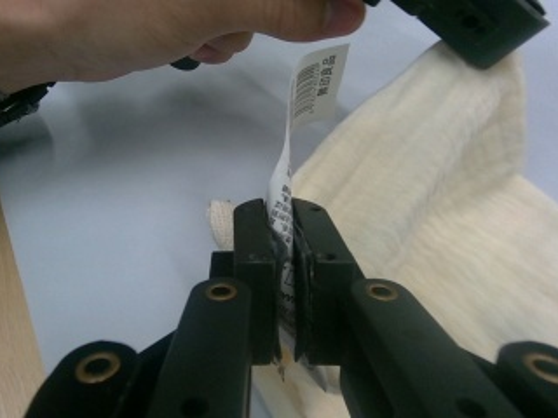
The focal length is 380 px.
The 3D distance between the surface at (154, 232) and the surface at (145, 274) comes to 0.022 metres.
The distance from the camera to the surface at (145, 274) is 0.167 metres.
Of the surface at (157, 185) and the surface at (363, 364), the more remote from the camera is the surface at (157, 185).
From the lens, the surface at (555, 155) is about 0.198 metres away.
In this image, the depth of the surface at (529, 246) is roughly 0.170 metres.
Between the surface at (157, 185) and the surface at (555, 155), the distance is 0.199 metres.
